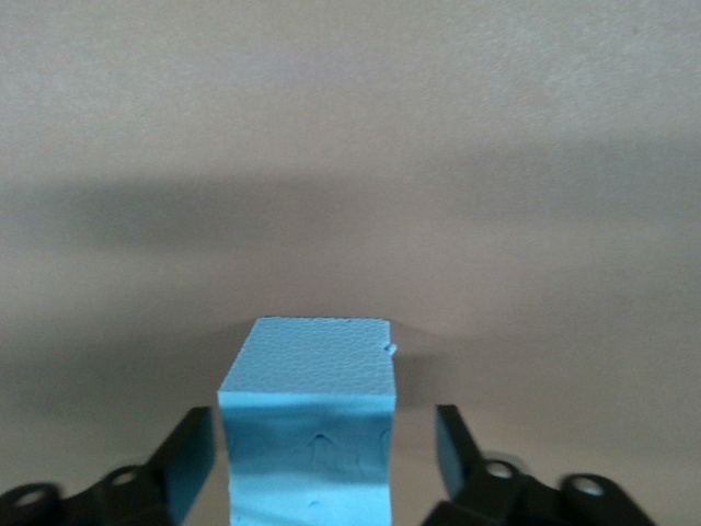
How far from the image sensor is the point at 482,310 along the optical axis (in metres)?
0.187

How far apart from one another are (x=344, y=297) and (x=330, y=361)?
41 millimetres

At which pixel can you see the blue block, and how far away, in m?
(310, 422), 0.135 m

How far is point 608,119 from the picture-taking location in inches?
6.36

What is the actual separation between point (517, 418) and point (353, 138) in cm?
15.1

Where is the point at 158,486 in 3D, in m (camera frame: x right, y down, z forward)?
(-0.052, 0.059, 0.113)

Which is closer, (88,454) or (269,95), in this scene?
(269,95)

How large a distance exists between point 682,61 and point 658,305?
0.097 meters

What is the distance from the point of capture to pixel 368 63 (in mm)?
160

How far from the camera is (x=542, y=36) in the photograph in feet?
0.507

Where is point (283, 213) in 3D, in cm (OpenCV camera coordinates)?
(-3.0, -2.2, 17.9)

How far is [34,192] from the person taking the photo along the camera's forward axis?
183 mm

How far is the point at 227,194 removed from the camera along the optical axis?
0.585 feet

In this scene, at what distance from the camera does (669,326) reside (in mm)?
184

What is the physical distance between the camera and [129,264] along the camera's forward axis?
0.625 ft

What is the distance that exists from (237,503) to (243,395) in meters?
0.044

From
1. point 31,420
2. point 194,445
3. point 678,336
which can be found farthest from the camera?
point 31,420

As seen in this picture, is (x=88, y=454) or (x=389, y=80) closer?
(x=389, y=80)
